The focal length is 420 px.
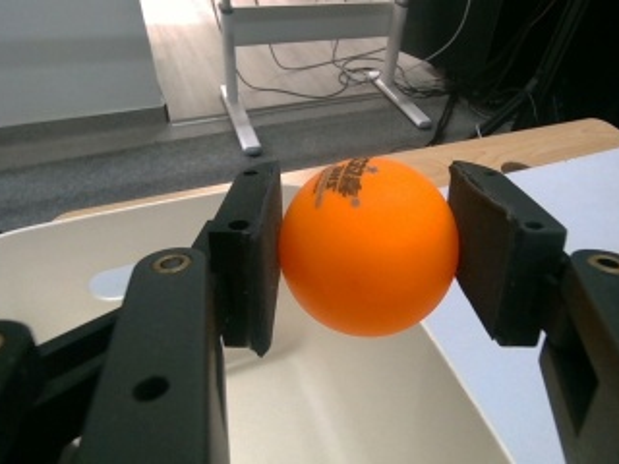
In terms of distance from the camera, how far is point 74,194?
4.692 ft

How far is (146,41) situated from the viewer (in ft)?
5.00

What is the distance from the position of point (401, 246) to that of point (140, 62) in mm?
1720

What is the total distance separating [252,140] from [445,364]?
1559 millimetres

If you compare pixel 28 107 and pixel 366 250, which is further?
pixel 28 107

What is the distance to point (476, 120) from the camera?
1.95 m

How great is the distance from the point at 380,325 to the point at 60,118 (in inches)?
72.55

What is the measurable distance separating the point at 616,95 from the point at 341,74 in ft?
4.24

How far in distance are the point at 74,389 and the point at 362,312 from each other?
58 millimetres

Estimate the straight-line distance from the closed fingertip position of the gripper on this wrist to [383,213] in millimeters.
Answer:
12

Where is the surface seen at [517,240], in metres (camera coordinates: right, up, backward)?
(0.040, -0.002, -0.078)

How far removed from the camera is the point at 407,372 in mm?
191

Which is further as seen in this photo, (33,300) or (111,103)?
(111,103)

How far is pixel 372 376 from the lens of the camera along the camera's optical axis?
23.2 centimetres

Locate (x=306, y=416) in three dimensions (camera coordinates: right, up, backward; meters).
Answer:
(-0.001, -0.124, -0.282)

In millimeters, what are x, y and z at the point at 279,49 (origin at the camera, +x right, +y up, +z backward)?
(-165, 1036, -2390)

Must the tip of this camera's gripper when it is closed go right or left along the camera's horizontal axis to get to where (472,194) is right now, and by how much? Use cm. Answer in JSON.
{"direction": "right", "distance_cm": 2.7}

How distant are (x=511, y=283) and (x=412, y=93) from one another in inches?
86.97

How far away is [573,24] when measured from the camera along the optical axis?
1.33m

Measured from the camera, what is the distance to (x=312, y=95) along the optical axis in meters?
2.03

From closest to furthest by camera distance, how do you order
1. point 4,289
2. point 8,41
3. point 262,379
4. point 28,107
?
point 4,289 < point 262,379 < point 8,41 < point 28,107

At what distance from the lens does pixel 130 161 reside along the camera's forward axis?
1.57 m

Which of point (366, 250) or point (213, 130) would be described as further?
point (213, 130)

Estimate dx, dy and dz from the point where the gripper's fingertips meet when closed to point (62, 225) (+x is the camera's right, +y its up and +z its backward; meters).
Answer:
(-0.126, -0.001, -0.095)

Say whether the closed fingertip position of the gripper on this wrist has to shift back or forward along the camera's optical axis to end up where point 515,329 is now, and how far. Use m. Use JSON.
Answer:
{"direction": "back", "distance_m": 0.021}

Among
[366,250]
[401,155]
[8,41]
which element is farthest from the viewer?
[8,41]

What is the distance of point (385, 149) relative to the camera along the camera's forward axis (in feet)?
5.71
